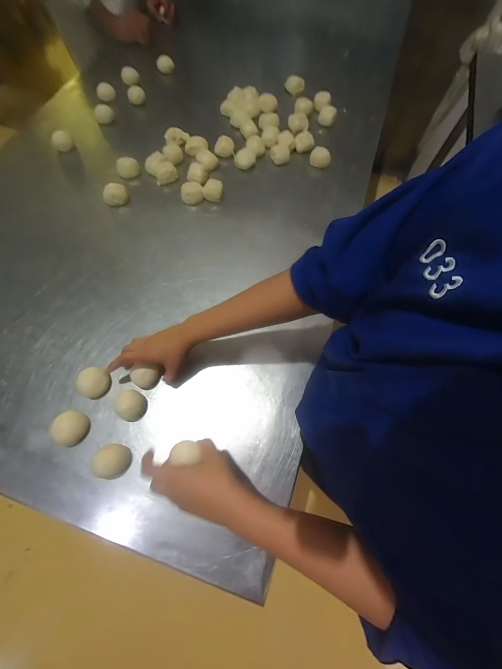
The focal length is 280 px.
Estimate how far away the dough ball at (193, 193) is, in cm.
71.6
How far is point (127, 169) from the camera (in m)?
0.734
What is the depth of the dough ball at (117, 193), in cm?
72.5
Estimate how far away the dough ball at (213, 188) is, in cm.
72.0
